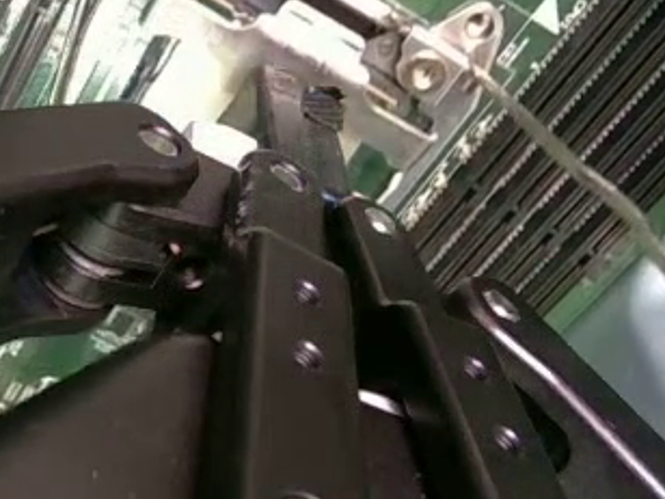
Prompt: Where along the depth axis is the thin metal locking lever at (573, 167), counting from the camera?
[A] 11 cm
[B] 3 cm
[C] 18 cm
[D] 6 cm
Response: C

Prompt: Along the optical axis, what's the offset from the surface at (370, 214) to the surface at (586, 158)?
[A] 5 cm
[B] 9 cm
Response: A

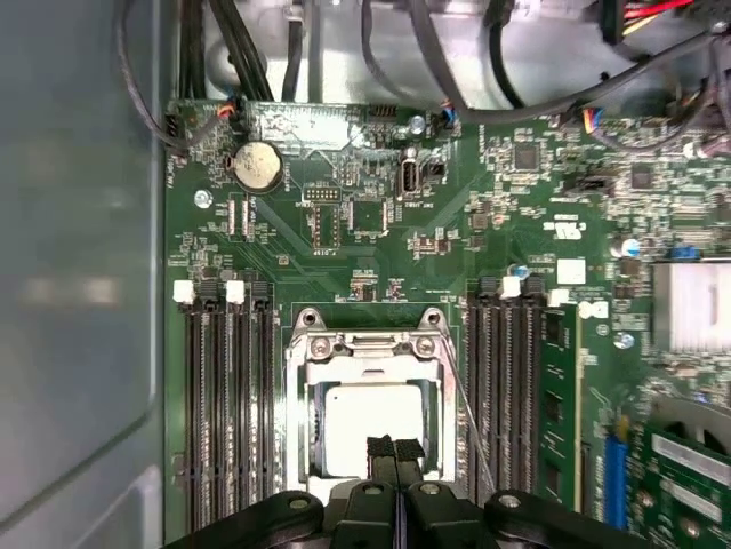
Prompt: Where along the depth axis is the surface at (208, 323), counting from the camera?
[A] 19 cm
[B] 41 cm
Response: A

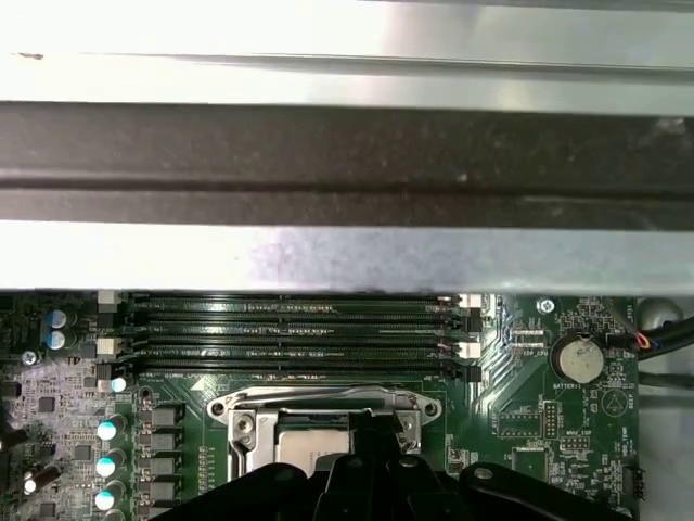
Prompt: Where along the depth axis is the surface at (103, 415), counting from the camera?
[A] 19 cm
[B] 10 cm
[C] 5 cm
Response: A

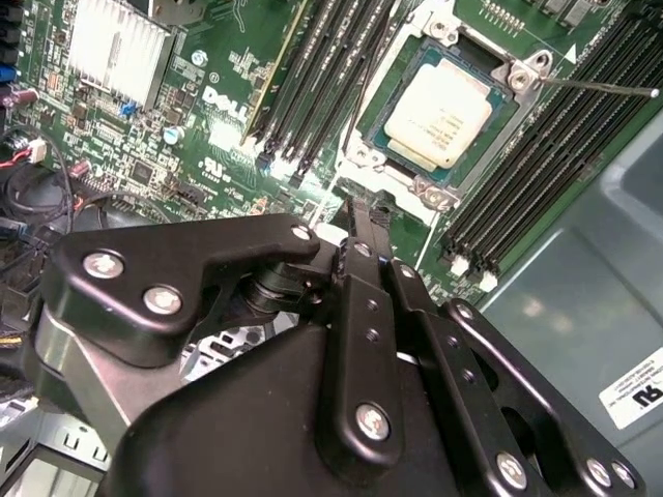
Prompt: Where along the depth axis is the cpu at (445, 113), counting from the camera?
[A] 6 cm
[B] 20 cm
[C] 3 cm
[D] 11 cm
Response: B

